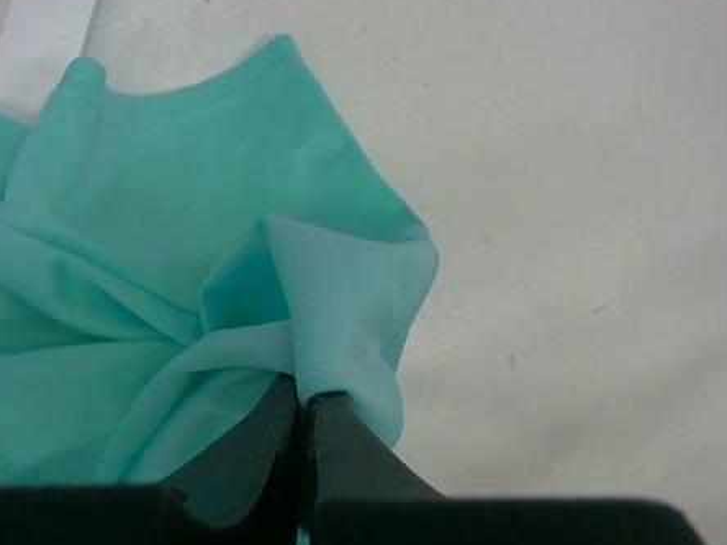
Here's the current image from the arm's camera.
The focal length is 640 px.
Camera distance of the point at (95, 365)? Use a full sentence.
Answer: The point at (95, 365) has a depth from the camera of 25.7 cm.
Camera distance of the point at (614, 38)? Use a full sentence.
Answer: The point at (614, 38) has a depth from the camera of 36.6 cm.
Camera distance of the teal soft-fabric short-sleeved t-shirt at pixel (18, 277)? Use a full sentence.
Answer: The teal soft-fabric short-sleeved t-shirt at pixel (18, 277) has a depth from the camera of 24.6 cm.
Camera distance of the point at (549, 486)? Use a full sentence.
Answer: The point at (549, 486) has a depth from the camera of 35.7 cm.
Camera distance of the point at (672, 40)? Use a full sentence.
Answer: The point at (672, 40) has a depth from the camera of 37.9 cm.
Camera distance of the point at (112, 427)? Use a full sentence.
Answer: The point at (112, 427) has a depth from the camera of 25.7 cm.
